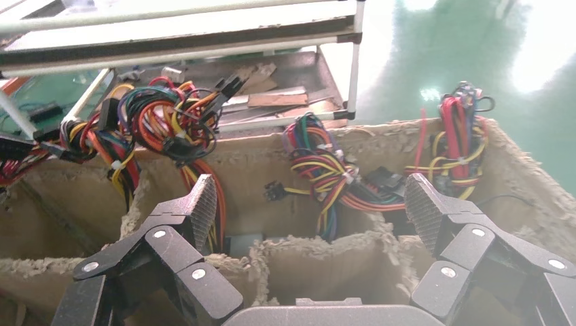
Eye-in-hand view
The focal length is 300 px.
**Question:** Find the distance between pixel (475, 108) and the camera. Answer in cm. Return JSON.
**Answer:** {"answer_cm": 21.7}

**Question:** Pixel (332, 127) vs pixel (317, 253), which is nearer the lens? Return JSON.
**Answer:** {"answer": "pixel (317, 253)"}

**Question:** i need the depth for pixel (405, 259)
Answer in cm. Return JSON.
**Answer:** {"answer_cm": 18.5}

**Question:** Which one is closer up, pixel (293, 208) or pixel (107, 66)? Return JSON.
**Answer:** {"answer": "pixel (293, 208)"}

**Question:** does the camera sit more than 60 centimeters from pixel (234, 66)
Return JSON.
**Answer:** {"answer": true}

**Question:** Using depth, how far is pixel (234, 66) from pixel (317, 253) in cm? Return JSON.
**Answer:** {"answer_cm": 144.9}

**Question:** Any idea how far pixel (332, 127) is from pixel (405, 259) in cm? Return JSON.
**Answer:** {"answer_cm": 93.7}

